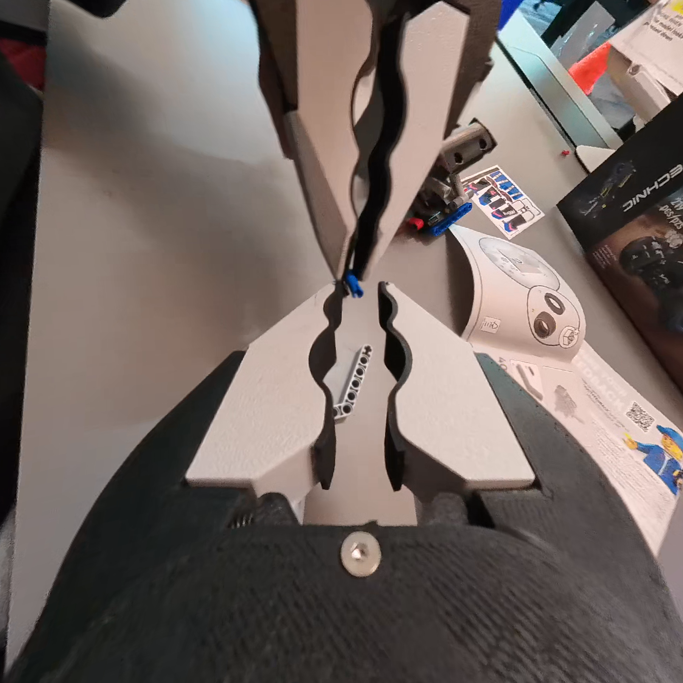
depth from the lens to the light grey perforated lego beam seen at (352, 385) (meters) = 0.209
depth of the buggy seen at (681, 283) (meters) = 0.280
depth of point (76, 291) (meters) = 0.182
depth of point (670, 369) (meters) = 0.305
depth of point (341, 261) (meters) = 0.139
